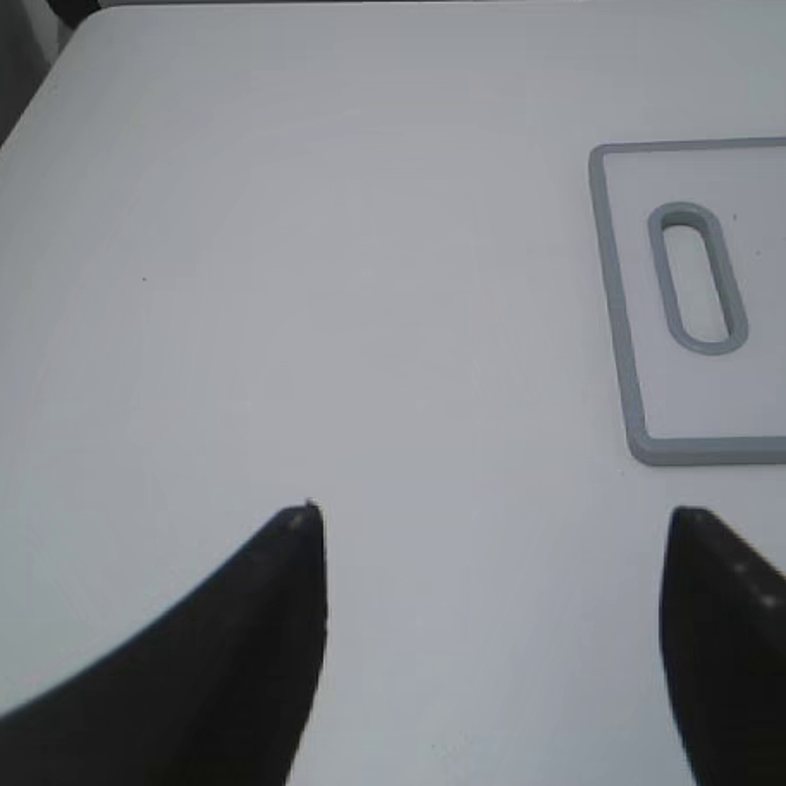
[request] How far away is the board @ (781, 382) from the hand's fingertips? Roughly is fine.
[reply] 0.32 metres.
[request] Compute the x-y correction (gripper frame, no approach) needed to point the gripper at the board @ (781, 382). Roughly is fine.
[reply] Right 0.14 metres; down 0.09 metres.
